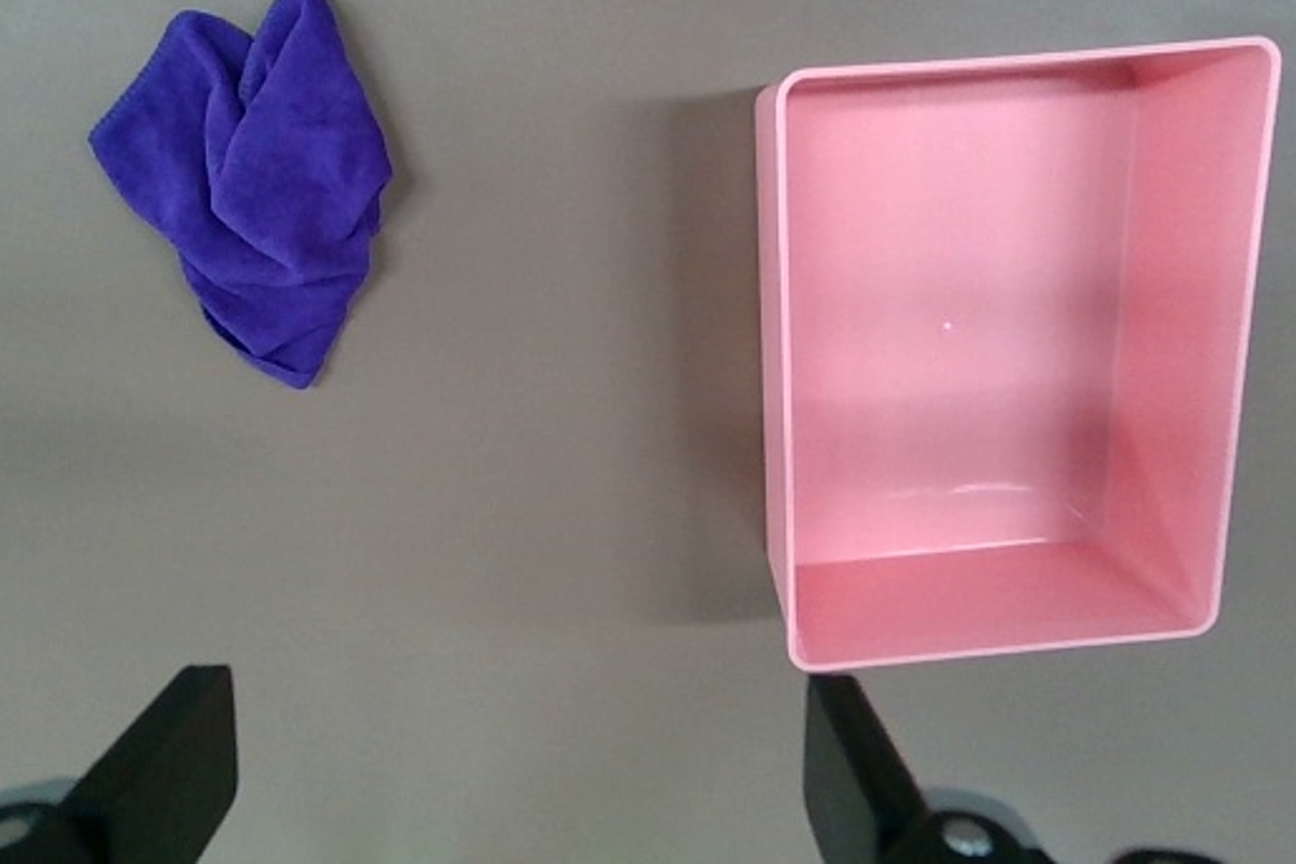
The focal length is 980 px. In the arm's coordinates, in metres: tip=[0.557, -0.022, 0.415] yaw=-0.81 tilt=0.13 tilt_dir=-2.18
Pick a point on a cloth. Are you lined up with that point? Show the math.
Cloth: pixel (244, 146)
Going straight down, the gripper lands at: (549, 268)
Error right in the image ~ -0.155 m
Error up in the image ~ 0.075 m
Image right, in the arm's axes = (cos(yaw), sin(yaw)) = (cos(-0.81), sin(-0.81)) = (0.689, -0.724)
Image up, in the arm's axes = (-sin(yaw), cos(yaw)) = (0.724, 0.689)
Move = error right * image right + error up * image up = -0.155 * (0.689, -0.724) + 0.075 * (0.724, 0.689) = (-0.052, 0.164) m
Goal = tip + move = (0.557, -0.022) + (-0.052, 0.164) = (0.505, 0.142) m
Distance to move = sqrt((-0.052)**2 + 0.164**2) = 0.172 m
Lined up (within 0.02 m)? 0.172 >= 0.02, so no
